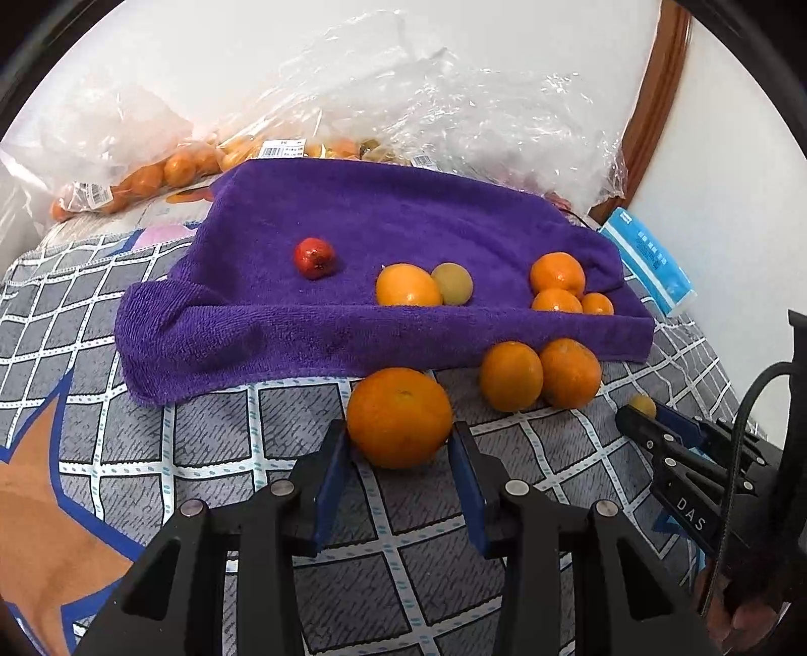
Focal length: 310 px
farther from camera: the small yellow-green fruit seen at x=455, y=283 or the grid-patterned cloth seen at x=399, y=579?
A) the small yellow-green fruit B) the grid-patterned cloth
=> A
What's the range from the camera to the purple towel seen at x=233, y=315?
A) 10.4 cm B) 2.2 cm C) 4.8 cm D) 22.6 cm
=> A
